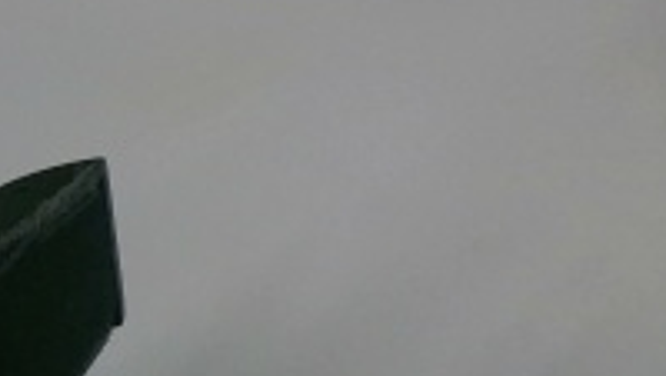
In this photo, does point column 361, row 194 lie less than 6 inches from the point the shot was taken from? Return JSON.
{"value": false}
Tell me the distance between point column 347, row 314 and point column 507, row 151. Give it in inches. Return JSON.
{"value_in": 4.0}
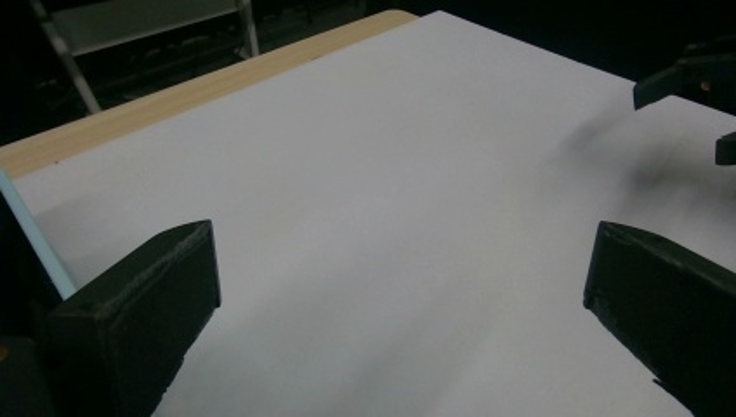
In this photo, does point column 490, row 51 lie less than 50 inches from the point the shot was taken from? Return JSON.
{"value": true}
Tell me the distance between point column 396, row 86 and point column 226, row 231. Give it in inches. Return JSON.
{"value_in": 11.4}
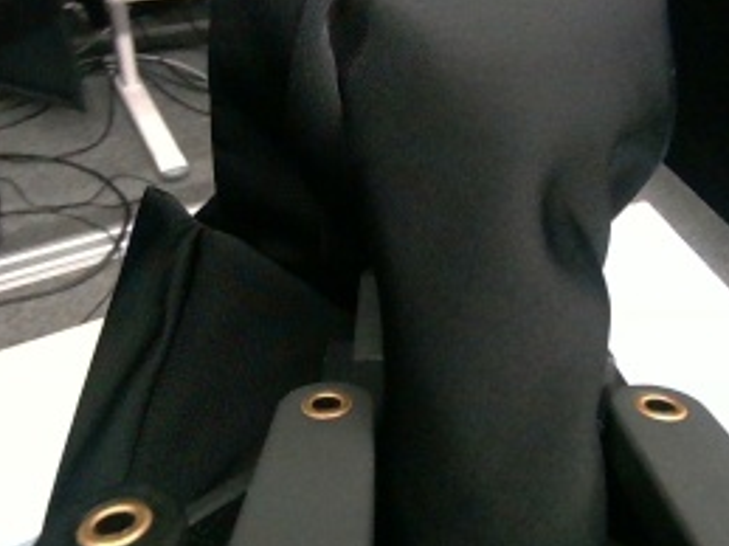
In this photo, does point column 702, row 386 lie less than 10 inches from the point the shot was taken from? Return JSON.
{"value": false}
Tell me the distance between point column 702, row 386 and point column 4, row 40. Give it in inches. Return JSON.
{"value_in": 65.8}
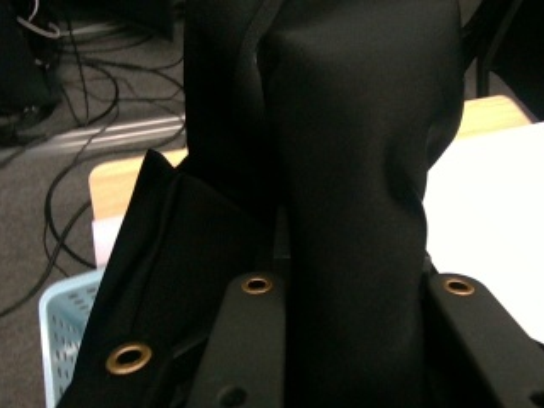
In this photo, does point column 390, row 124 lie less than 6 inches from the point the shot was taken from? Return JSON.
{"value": true}
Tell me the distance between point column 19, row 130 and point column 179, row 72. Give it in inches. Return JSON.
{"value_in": 23.7}
